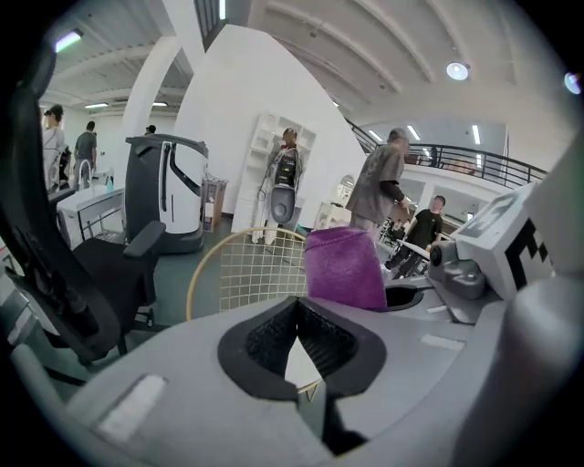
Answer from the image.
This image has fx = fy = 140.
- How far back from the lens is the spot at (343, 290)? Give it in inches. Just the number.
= 4.2
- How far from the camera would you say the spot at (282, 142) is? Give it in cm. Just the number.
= 145.0
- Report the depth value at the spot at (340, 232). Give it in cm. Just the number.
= 12.8
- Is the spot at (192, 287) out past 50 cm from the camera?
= no
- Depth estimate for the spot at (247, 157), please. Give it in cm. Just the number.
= 186.8
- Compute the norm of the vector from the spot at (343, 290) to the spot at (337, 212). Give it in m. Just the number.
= 2.694
